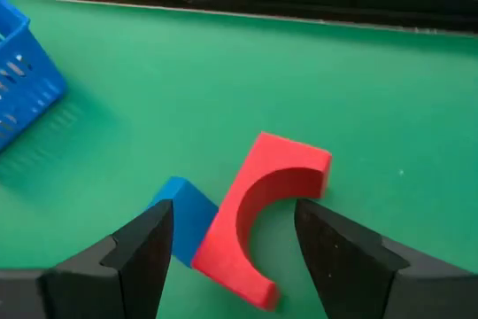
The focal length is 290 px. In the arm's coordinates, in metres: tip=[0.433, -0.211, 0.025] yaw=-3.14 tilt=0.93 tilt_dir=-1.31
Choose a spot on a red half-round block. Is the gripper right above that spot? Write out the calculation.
Red half-round block: at (284, 171)
Spot straight below the gripper: (233, 210)
Offset right in the picture ≈ 0.020 m
Offset up in the picture ≈ 0.015 m
Picture right, in the arm's axes = (cos(yaw), sin(yaw)) = (cos(-3.14), sin(-3.14)) = (-1.000, -0.002)
Picture up, in the arm's axes = (-sin(yaw), cos(yaw)) = (0.002, -1.000)
Move = offset right · picture right + offset up · picture up = 0.020 · (-1.000, -0.002) + 0.015 · (0.002, -1.000) = (-0.020, -0.015) m
Target = tip + move = (0.433, -0.211) + (-0.020, -0.015) = (0.413, -0.226) m
Distance to move = √((-0.020)² + (-0.015)²) = 0.025 m
Lined up (within 0.02 m)? 0.025 ≥ 0.02, so no
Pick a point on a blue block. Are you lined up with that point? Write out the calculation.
Blue block: at (196, 209)
Spot straight below the gripper: (233, 210)
Offset right in the picture ≈ -0.022 m
Offset up in the picture ≈ 0.010 m
Picture right, in the arm's axes = (cos(yaw), sin(yaw)) = (cos(-3.14), sin(-3.14)) = (-1.000, -0.002)
Picture up, in the arm's axes = (-sin(yaw), cos(yaw)) = (0.002, -1.000)
Move = offset right · picture right + offset up · picture up = -0.022 · (-1.000, -0.002) + 0.010 · (0.002, -1.000) = (0.022, -0.010) m
Target = tip + move = (0.433, -0.211) + (0.022, -0.010) = (0.455, -0.221) m
Distance to move = √(0.022² + (-0.010)²) = 0.024 m
Lined up (within 0.02 m)? 0.024 ≥ 0.02, so no
